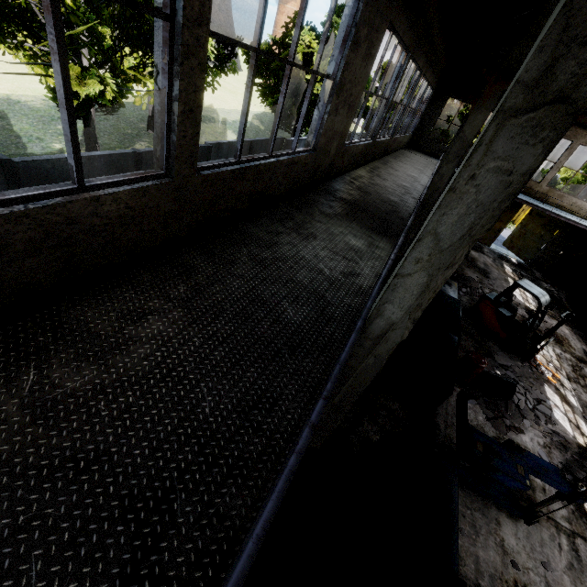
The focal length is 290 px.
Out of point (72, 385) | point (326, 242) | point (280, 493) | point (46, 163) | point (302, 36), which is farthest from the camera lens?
point (302, 36)

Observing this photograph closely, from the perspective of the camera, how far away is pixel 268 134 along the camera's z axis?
105ft

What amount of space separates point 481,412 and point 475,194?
889 cm

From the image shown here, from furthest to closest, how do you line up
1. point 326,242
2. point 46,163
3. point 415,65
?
point 415,65, point 46,163, point 326,242

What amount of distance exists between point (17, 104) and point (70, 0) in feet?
42.6

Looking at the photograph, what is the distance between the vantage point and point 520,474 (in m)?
5.53

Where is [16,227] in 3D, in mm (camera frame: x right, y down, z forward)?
(-1987, -470, 2102)

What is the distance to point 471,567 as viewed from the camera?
564 cm

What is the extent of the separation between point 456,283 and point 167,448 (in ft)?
38.1

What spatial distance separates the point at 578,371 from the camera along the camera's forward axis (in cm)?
1228

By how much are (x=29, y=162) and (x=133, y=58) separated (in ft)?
28.9

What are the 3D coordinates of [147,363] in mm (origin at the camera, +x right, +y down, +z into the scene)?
(-1228, 589, 2463)

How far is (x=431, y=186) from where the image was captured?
10.3m

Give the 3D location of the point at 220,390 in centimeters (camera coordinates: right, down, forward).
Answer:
(-61, 82, 247)

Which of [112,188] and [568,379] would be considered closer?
[112,188]

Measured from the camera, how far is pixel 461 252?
2678 millimetres

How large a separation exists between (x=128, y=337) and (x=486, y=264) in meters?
21.9

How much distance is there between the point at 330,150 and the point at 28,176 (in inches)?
257

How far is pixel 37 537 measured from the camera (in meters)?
1.53

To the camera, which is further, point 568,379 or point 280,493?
point 568,379

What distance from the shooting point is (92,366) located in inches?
90.9

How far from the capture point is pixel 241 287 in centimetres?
359

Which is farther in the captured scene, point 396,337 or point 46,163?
point 46,163
